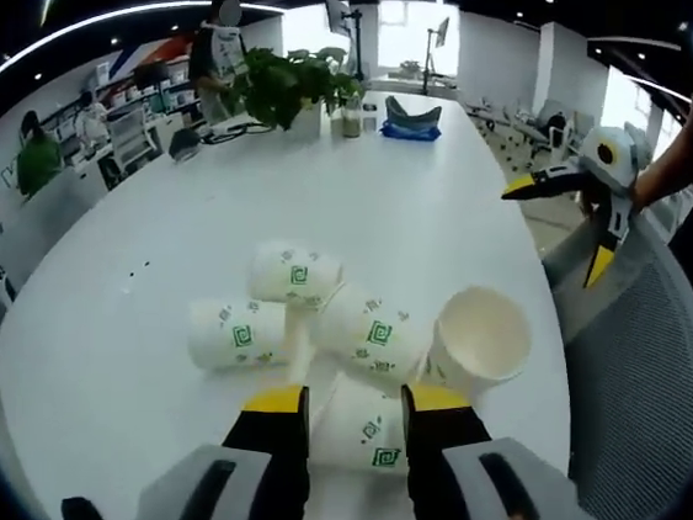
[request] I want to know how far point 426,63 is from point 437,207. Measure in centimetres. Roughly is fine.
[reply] Approximately 284 centimetres
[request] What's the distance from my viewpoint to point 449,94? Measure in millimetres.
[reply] Approximately 2628 millimetres
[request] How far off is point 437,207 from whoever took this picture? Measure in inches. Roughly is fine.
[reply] Approximately 17 inches
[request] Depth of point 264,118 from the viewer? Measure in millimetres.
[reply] Approximately 632 millimetres
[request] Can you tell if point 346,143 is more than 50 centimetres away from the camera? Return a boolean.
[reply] True
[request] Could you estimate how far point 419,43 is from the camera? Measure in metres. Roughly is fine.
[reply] Approximately 3.61 metres
